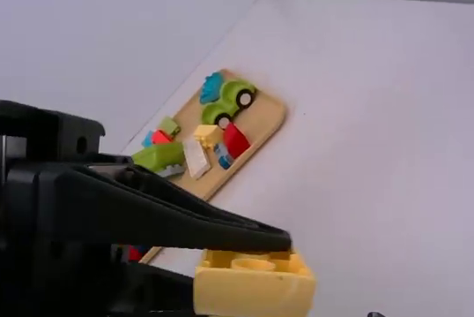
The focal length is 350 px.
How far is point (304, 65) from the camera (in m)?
0.498
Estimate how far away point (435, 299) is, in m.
0.242
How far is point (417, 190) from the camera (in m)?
0.293
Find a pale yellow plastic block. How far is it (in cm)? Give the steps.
Location: (255, 296)
Edge pixels: (193, 288), (314, 288)
Size in pixels = 314 - 193 = 121 px
True size: about 3.4 cm
Distance from the camera = focal length * true size / size in pixels = 350 * 3.4 / 121 = 9.8 cm
